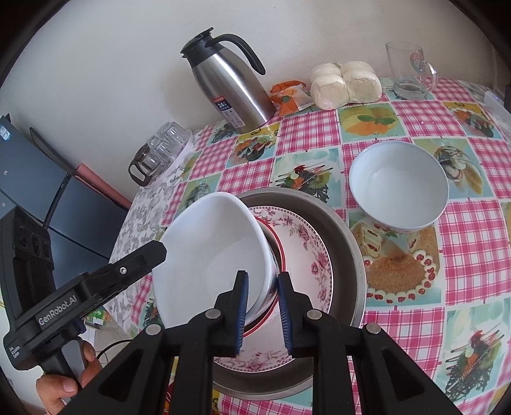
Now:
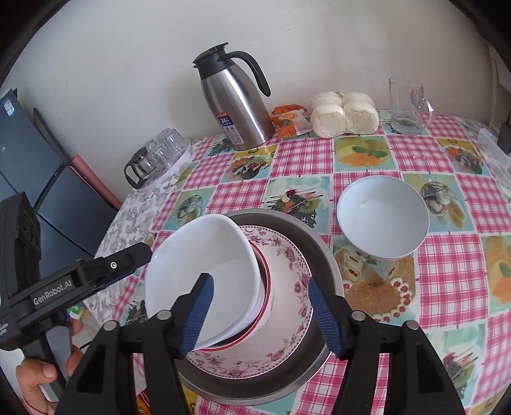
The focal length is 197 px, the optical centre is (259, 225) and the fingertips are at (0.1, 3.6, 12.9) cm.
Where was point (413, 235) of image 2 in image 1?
[433, 202]
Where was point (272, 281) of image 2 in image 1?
[287, 263]
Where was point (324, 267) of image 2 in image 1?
[341, 244]
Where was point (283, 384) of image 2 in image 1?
[305, 376]
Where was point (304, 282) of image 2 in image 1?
[321, 262]
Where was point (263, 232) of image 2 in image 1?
[273, 211]
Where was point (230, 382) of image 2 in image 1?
[250, 376]
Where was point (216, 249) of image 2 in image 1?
[223, 230]
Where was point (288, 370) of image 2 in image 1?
[309, 360]
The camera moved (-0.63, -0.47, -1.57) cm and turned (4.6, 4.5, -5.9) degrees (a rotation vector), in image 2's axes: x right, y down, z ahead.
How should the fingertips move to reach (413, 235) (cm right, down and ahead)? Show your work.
In image 1: (433, 202)
Lens distortion: too large to triangulate
Estimated depth ≈ 16.9 cm
Right of the camera ≈ 17.2 cm
Down from the camera ≈ 1.1 cm
Offset = (right, down, depth) − fingertips = (17.2, 1.1, 16.9) − (0.1, 3.6, 12.9) = (17.1, -2.5, 4.0) cm
Would the fingertips close on that exact spot? no
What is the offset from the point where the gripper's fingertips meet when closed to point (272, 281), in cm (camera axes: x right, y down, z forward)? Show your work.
In image 1: (287, 263)
Lens distortion: small
Corrected for the turn = (287, 263) rotated by (-4.6, -4.5, 5.9) degrees = (267, 281)
Parallax in x = 267 − 272 = -5 px, too small to triangulate
Estimated depth ≈ 22.0 cm
Right of the camera ≈ 1.5 cm
Down from the camera ≈ 6.5 cm
Offset = (right, down, depth) − fingertips = (1.5, 6.5, 22.0) − (0.1, 3.6, 12.9) = (1.4, 2.9, 9.1) cm
Would the fingertips close on that exact spot? no
